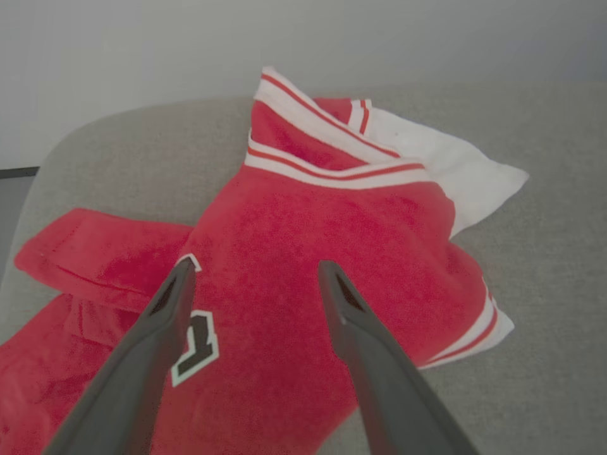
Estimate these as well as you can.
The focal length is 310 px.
Is point <579, 118> located more distant from the camera compared to point <75, 330>?
=> Yes
In this image, is point <374, 385> over 10 centimetres away from the camera?
=> No
Quick one: depth of point <599, 387>? Report lengths in cm. Roughly is fine.
=> About 18 centimetres from the camera.
Where along the depth axis is point <530, 265>, counting from the camera? Report lengths in cm. Roughly is fine.
=> Looks like 20 centimetres.
